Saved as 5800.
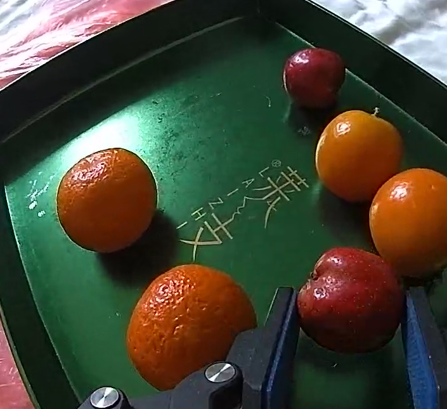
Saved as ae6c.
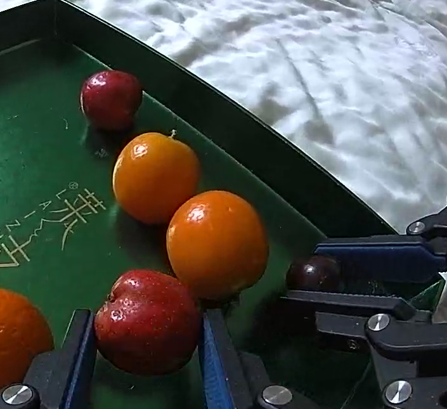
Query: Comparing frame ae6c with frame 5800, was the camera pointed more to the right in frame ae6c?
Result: yes
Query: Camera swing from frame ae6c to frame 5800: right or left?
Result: left
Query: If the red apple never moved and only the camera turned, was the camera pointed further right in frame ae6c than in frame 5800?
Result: yes
